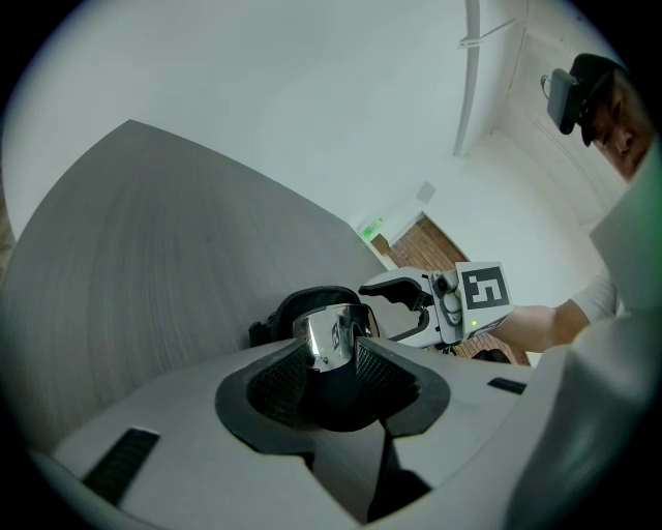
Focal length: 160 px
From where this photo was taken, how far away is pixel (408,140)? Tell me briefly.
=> About 28.9 in from the camera.
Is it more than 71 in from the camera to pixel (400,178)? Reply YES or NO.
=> NO
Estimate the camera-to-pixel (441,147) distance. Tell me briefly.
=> I'd estimate 38.1 in.
